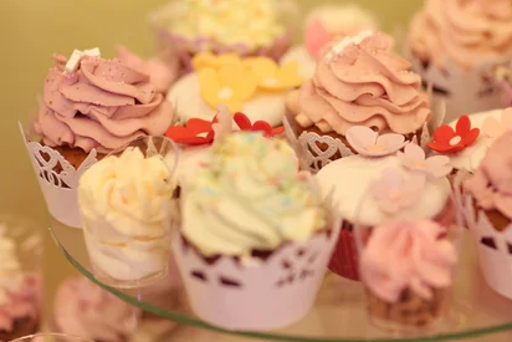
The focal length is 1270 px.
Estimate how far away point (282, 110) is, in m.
0.71
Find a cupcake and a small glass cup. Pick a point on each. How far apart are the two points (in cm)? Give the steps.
Cupcake: pixel (252, 236), depth ≈ 55.9 cm
Small glass cup: pixel (142, 248), depth ≈ 60.0 cm
Gap across the image ≈ 5.6 cm
Depth gap = 60.0 - 55.9 = 4.1 cm
Distance = √(gap across the image² + depth gap²) = √(5.6² + 4.1²) = 6.9 cm
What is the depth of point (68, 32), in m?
0.90
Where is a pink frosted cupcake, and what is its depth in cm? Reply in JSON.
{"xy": [88, 122], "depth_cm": 64.7}
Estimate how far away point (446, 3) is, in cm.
77.9
